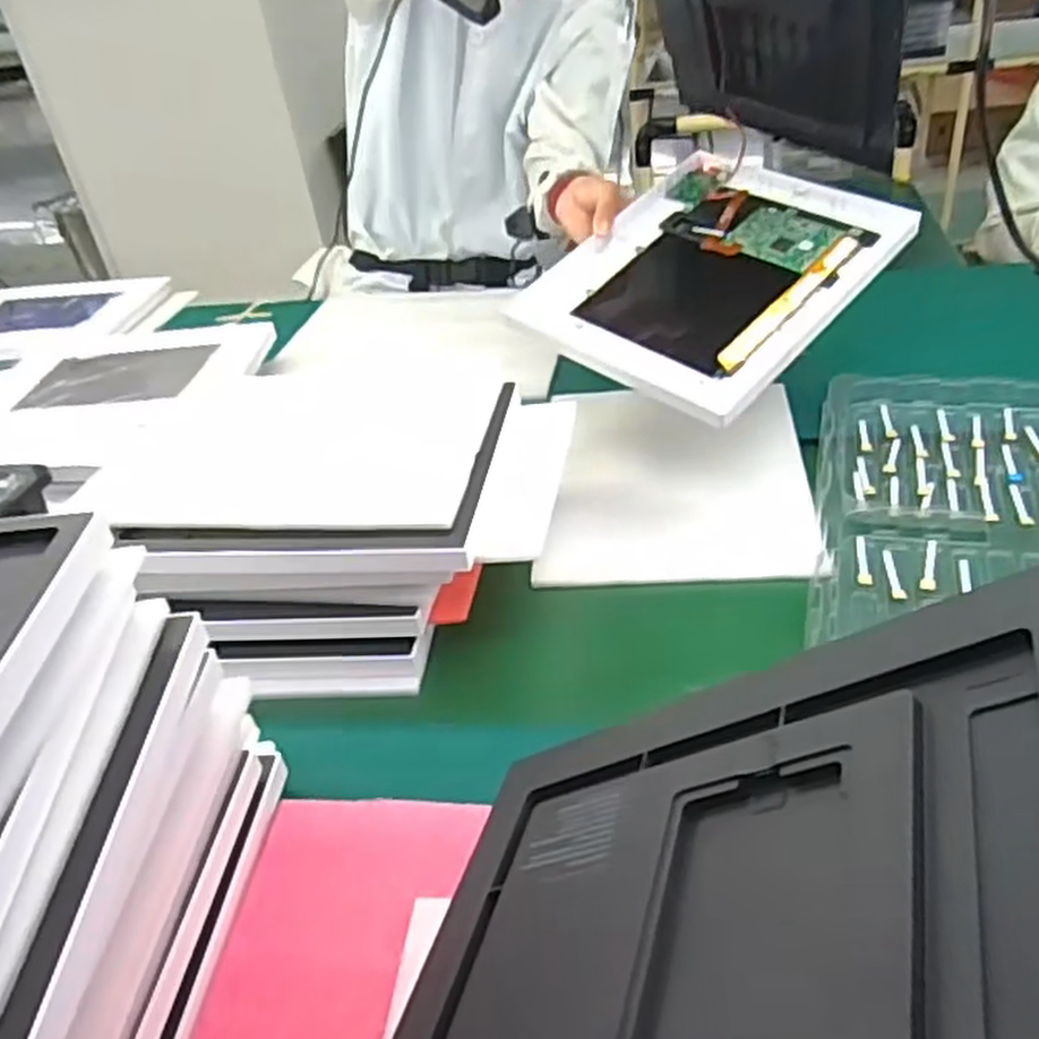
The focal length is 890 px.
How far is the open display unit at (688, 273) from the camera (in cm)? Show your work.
Edge pixels: (508, 313), (918, 213)
Real size ≈ 39.7 cm
Size in the image = sqrt((918 - 508)^2 + (313 - 213)^2) = 422 px
Distance from the camera = focal length * real size / size in the image = 890 * 39.7 / 422 = 83.7 cm
